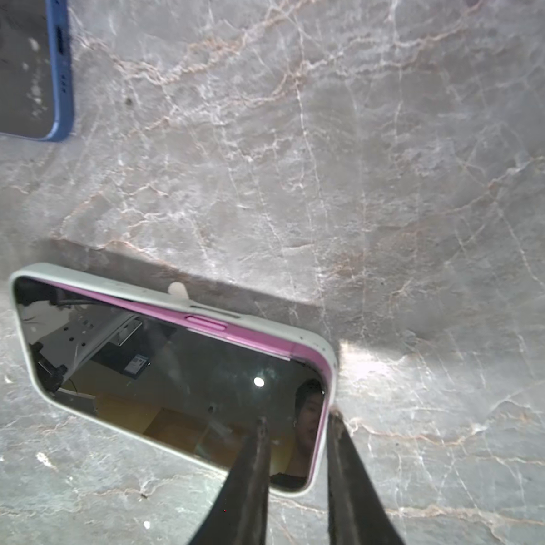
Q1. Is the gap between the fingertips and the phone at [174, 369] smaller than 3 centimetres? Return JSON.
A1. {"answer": false}

